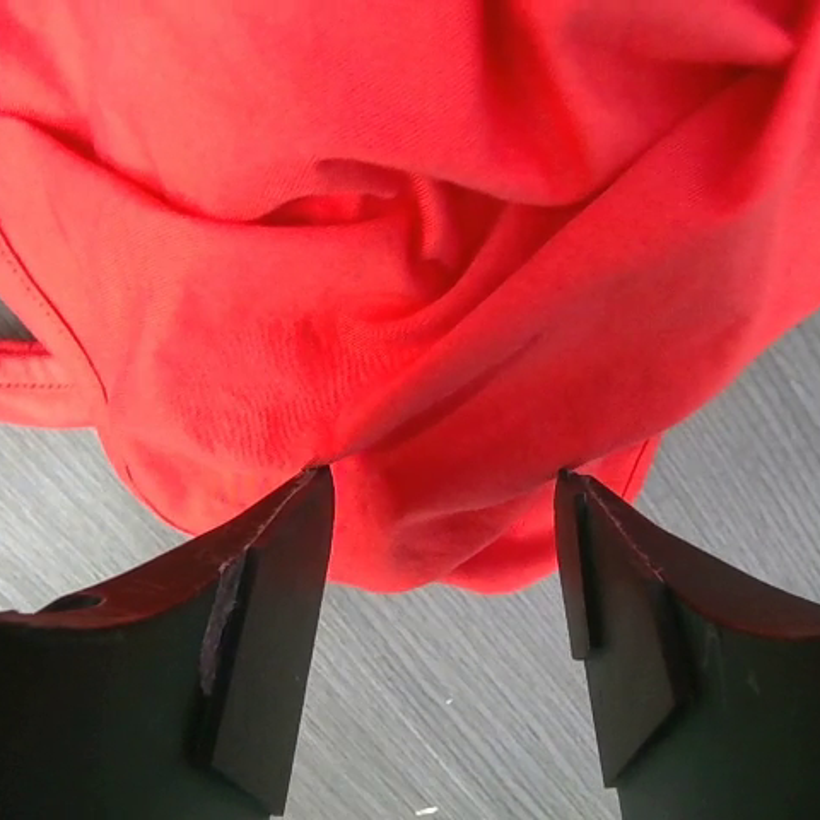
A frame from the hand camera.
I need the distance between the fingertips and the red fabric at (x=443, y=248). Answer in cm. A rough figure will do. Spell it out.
Five centimetres
